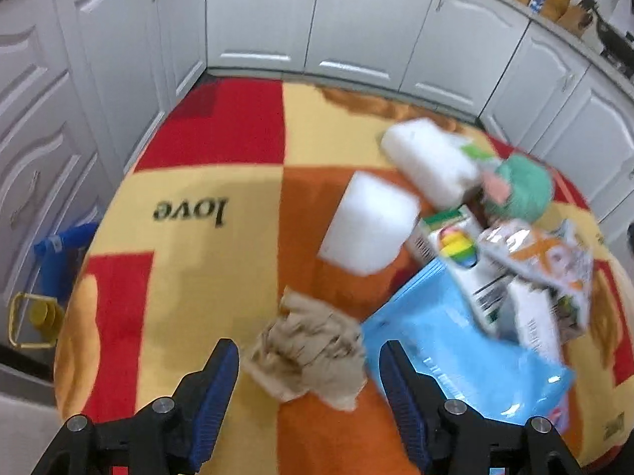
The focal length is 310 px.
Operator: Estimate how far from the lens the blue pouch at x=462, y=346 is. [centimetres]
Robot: approx. 14.0 centimetres
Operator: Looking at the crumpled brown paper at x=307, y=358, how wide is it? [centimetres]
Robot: approx. 5.5 centimetres
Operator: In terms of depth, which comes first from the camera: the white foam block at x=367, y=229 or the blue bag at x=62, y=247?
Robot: the white foam block
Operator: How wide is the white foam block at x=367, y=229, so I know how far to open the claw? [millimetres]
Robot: approx. 40 millimetres
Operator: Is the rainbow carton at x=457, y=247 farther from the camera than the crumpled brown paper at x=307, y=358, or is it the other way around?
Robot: the rainbow carton
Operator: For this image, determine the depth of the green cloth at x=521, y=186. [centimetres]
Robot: approx. 17.6 centimetres
